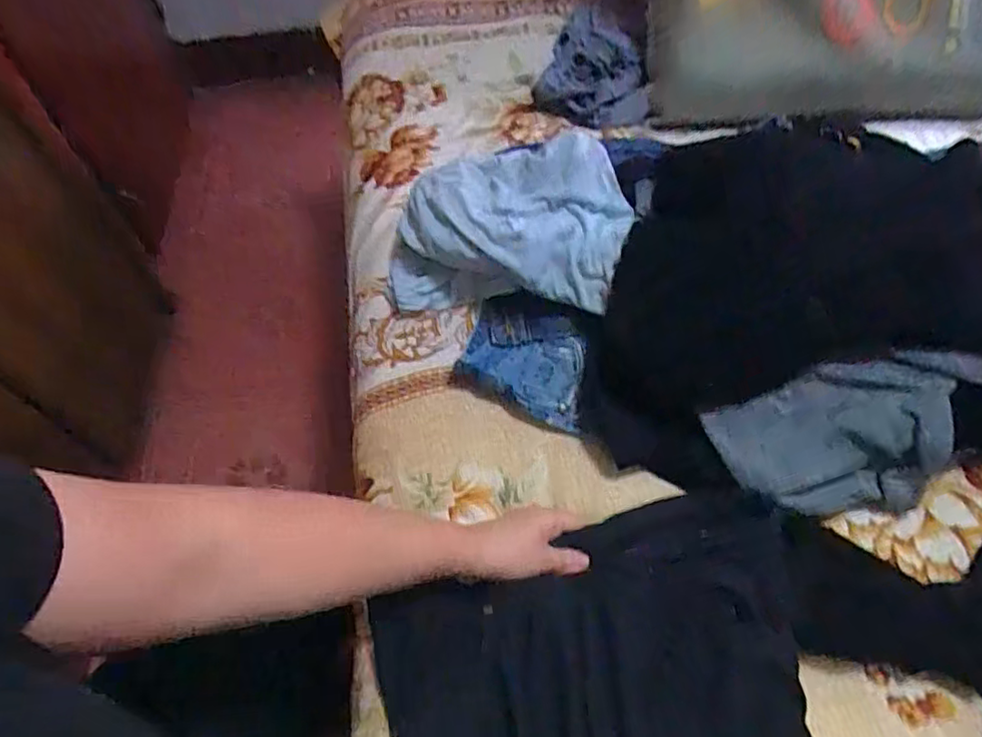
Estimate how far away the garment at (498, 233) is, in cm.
63.6
